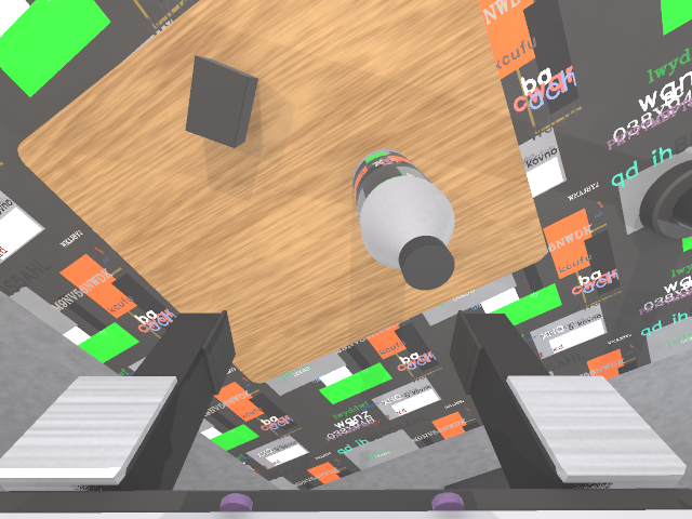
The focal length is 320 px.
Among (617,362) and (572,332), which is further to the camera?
(617,362)

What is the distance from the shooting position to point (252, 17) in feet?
0.905

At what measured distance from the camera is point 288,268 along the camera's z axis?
39.8 cm

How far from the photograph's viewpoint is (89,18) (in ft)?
0.896

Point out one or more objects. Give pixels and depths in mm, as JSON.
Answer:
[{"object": "bottle", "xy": [403, 218], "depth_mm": 201}, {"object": "box", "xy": [220, 102], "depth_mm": 271}]

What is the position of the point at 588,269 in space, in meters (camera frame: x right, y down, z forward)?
(0.318, 0.013, 0.414)

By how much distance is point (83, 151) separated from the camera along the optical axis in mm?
324

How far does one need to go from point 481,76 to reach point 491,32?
0.034 meters

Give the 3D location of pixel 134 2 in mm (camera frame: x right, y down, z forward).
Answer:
(-180, -219, 269)

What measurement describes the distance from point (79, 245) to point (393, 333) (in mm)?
412

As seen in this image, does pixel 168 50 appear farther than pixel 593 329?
No

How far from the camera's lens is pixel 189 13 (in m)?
0.273

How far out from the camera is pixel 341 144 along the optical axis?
0.328 meters

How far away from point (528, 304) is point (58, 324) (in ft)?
2.113

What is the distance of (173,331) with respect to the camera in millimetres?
92

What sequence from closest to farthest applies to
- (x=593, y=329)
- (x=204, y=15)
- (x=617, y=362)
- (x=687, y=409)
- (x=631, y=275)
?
(x=204, y=15), (x=631, y=275), (x=593, y=329), (x=617, y=362), (x=687, y=409)

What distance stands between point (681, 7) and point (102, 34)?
516mm

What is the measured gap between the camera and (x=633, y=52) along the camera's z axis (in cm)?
29.8
